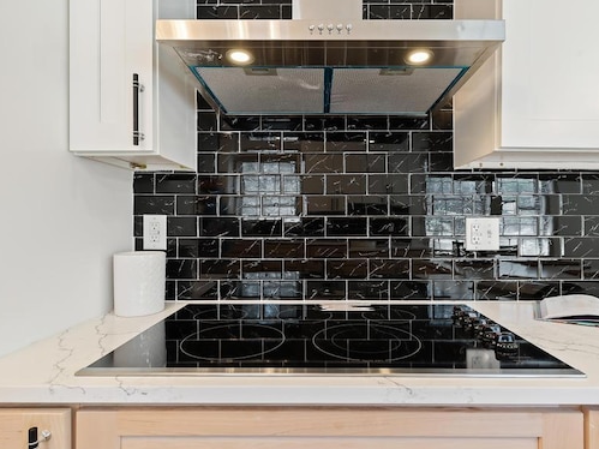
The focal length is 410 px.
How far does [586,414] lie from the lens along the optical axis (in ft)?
2.51

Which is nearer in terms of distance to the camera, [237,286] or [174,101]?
[174,101]

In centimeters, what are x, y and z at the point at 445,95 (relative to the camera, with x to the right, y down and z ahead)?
(47, -41, 131)

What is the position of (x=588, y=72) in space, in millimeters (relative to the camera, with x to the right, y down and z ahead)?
(820, -430, 1139)

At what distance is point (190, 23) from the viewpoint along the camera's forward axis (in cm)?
99

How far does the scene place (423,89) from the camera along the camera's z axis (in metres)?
1.26

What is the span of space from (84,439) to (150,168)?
98 cm

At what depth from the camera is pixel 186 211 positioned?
5.16ft

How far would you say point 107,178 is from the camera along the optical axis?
1.41 metres

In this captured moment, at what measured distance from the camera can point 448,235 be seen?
1517mm

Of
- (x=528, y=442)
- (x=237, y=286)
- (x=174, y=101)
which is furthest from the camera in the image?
(x=237, y=286)

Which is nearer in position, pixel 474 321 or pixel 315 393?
pixel 315 393

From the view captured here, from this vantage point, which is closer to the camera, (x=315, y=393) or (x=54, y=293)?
(x=315, y=393)

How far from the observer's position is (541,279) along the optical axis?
1.48 metres

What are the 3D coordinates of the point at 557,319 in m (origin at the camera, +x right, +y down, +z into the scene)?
(0.80, 0.29, 1.22)

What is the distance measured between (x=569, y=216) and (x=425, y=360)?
3.22 feet

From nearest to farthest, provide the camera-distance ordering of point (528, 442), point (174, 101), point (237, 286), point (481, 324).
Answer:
1. point (528, 442)
2. point (481, 324)
3. point (174, 101)
4. point (237, 286)

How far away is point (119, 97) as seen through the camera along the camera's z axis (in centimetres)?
118

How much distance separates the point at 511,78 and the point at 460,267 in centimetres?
68

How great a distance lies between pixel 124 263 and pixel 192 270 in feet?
0.96

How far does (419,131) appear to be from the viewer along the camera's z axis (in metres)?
1.52

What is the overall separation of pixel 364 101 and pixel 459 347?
831 millimetres

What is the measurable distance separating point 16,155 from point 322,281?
3.29ft
